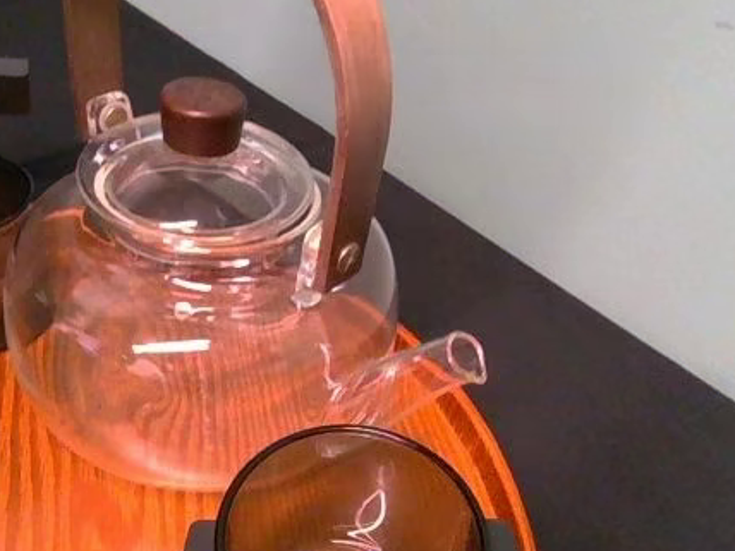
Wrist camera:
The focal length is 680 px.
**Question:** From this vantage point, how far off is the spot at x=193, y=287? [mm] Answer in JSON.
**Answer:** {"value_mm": 202}

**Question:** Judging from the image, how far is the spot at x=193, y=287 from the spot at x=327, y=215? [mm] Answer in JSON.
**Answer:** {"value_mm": 48}

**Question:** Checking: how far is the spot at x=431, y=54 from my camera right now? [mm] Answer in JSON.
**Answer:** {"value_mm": 421}

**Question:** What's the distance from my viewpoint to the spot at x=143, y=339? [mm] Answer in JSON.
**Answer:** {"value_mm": 201}

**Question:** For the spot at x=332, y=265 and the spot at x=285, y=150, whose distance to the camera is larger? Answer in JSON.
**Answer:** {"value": "spot at x=285, y=150"}

